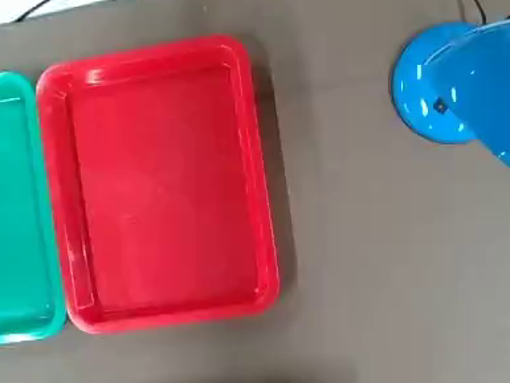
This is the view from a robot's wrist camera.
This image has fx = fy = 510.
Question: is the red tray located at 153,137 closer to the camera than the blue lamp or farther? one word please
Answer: Farther

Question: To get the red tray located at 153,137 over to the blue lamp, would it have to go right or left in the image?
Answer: Right

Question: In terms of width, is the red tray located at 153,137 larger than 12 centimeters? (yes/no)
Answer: Yes

